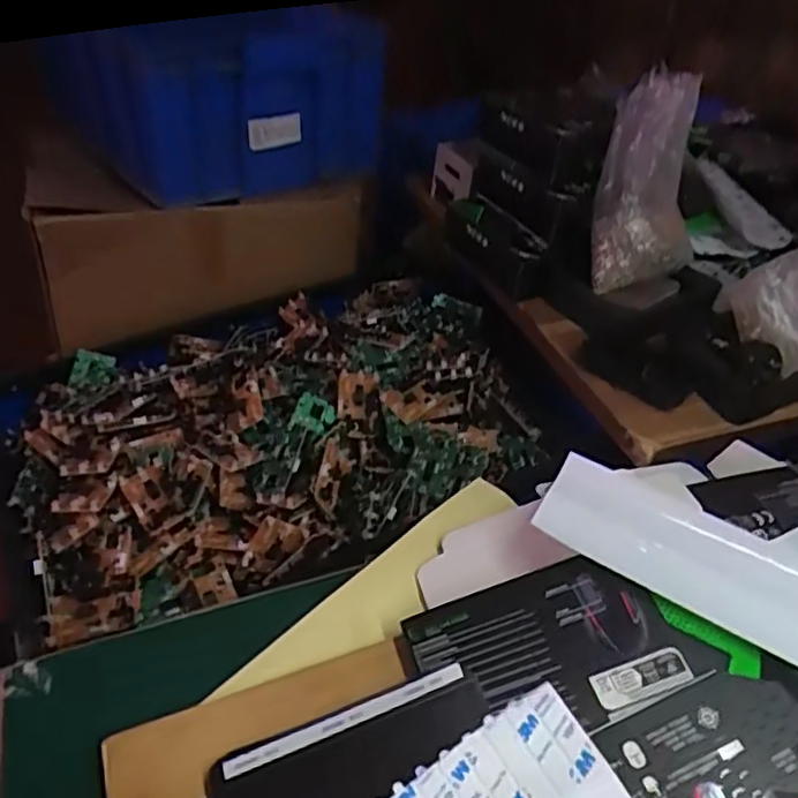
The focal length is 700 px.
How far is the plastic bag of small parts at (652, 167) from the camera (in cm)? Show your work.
Edge pixels: (651, 70), (641, 281)
Actual span: about 22.4 cm
Span in the image = sqrt((651 - 641)^2 + (281 - 70)^2) = 211 px
Distance from the camera = focal length * actual span / span in the image = 700 * 22.4 / 211 = 74.3 cm
